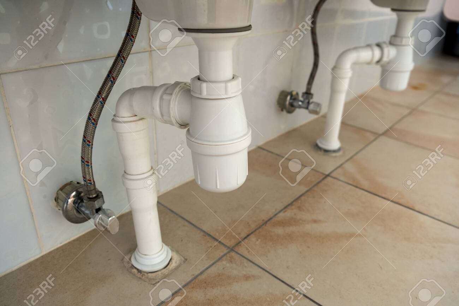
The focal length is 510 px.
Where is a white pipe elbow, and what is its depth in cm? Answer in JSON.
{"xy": [158, 104], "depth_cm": 62.2}
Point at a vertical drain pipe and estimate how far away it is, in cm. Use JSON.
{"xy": [140, 193], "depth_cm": 69.8}
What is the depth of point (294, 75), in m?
1.164
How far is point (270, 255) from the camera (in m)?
0.785
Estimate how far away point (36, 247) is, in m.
0.760
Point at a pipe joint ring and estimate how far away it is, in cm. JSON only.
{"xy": [216, 88], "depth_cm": 57.4}
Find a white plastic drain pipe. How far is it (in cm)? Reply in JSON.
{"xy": [203, 137], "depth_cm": 58.8}
